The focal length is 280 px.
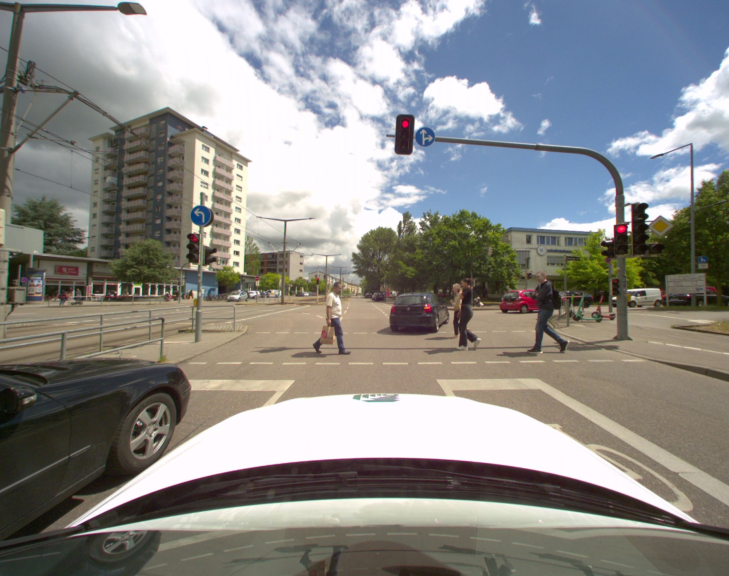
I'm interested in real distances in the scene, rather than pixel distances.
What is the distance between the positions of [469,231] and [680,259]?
733 inches

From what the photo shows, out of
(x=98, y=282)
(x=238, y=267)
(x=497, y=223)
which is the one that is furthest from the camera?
(x=238, y=267)

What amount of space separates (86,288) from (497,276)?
6400 cm

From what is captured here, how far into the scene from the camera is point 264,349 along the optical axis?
734 cm

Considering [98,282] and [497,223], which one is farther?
[98,282]

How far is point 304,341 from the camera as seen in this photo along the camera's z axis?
8.50m

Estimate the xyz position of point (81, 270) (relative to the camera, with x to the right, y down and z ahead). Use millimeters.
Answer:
(-42302, -2514, 43552)

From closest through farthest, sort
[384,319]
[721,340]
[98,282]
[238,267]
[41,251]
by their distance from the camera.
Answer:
[41,251]
[721,340]
[384,319]
[98,282]
[238,267]

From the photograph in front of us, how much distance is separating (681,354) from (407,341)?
5925mm

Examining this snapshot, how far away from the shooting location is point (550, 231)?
132 ft

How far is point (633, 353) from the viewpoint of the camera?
6012mm

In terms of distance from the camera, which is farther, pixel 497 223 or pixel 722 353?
pixel 497 223

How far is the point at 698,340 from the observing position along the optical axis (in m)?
7.74

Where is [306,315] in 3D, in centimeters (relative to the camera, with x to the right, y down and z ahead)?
(-351, 169, 1747)

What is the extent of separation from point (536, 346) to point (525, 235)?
39.6 m

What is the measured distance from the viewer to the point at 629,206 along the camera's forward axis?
288 inches

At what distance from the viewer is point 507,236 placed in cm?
4068

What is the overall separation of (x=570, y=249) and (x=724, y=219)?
25293 mm

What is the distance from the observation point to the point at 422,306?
30.9ft

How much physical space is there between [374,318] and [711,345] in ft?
38.4

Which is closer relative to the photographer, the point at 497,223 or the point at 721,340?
the point at 721,340

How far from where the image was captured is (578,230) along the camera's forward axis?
133 ft

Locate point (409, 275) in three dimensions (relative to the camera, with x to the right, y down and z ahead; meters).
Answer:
(6.92, -1.78, 42.03)
